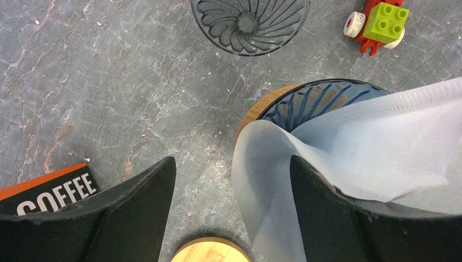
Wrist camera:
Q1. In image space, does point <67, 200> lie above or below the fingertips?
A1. below

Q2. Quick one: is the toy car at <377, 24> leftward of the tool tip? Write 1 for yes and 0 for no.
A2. 0

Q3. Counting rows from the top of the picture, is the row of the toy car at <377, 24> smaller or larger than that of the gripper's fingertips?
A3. smaller

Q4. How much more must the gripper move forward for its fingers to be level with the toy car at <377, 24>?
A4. 163 millimeters

